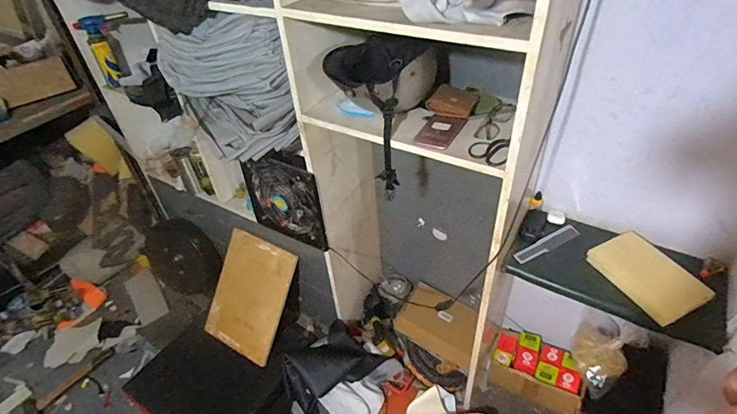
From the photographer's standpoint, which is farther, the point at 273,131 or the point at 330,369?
the point at 330,369

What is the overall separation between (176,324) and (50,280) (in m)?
0.623

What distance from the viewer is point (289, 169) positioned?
3.645 feet

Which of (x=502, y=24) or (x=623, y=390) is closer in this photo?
(x=502, y=24)

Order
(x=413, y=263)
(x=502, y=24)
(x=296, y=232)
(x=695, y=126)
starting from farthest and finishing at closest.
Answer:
(x=413, y=263), (x=296, y=232), (x=695, y=126), (x=502, y=24)

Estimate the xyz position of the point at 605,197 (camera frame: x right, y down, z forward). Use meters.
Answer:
(0.580, -0.024, 1.008)

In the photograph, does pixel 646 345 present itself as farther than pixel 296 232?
No

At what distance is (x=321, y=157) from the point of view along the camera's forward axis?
1.083m

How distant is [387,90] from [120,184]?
4.903ft

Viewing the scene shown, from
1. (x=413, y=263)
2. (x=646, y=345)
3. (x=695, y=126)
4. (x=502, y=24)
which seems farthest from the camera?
(x=413, y=263)

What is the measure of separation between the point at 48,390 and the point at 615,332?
1.869 metres

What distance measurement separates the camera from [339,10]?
79.9 cm

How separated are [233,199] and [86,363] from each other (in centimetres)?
87.2

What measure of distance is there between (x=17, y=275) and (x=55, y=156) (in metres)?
0.509

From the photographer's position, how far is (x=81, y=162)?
5.776 ft

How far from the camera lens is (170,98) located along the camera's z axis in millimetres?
1256

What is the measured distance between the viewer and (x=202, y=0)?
36.51 inches

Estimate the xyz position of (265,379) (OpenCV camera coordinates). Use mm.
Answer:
(-348, 583, 1397)

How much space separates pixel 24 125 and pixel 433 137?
167.5cm

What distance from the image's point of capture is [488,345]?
140.4 centimetres

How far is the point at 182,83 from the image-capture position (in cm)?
100.0

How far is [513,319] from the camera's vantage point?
139.4 centimetres

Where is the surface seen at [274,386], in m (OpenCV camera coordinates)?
(-0.315, 0.602, 1.384)
